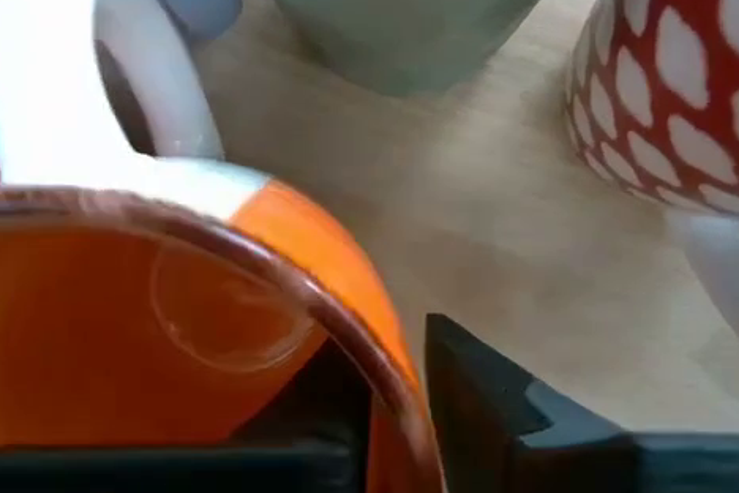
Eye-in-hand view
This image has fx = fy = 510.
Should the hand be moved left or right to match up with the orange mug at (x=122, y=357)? left
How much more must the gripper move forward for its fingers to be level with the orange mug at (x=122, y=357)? 0.4 in
